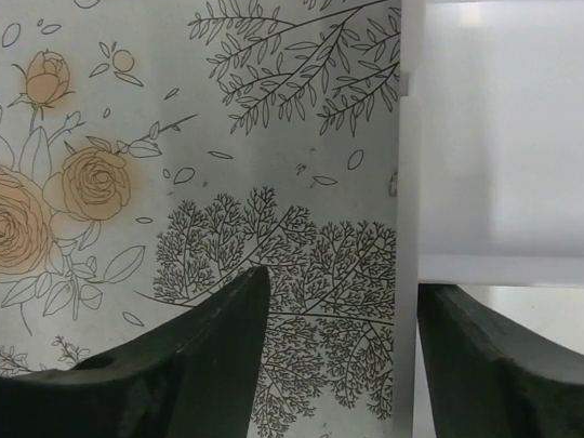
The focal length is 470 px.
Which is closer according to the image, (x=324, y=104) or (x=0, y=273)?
(x=324, y=104)

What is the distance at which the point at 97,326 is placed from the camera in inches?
7.14

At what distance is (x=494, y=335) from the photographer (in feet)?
0.28

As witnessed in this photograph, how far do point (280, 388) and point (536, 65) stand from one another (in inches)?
5.41

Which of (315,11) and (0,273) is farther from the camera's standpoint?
(0,273)

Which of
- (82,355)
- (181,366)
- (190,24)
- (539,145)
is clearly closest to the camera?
(181,366)

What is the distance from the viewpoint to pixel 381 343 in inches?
6.21

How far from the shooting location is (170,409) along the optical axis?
73mm

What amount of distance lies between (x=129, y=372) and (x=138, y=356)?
0.01 meters

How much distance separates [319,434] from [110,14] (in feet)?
0.53

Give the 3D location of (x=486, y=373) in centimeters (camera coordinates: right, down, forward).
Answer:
(3.2, 2.6, 7.5)

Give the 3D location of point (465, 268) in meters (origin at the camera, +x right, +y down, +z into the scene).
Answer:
(0.057, 0.016, 0.148)

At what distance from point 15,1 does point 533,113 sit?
0.587 feet

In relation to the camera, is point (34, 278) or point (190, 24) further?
point (34, 278)

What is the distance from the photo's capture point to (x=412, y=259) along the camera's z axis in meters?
0.15

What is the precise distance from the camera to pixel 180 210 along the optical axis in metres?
0.17

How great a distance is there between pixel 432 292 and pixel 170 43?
11.8cm

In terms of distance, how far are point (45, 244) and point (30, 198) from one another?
1.8cm

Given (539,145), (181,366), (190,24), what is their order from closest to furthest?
1. (181,366)
2. (539,145)
3. (190,24)

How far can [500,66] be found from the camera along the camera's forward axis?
13.8 cm

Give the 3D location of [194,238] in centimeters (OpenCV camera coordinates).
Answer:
(-3.3, 0.7, 16.8)

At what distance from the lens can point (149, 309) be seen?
0.18 m

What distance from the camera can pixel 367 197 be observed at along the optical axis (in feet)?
0.50
